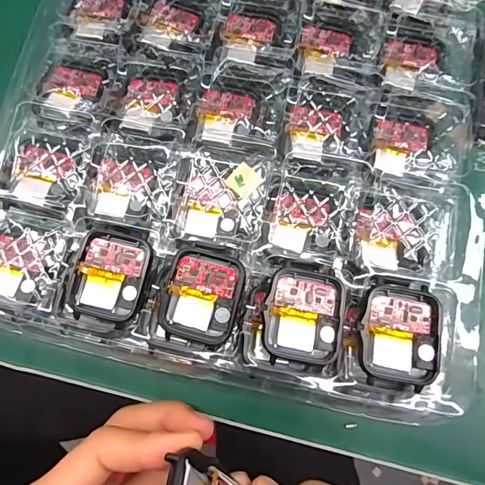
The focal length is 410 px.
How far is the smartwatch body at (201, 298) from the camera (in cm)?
20.5
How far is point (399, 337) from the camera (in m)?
0.193
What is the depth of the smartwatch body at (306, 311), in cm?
20.2
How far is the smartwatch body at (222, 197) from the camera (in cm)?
22.5
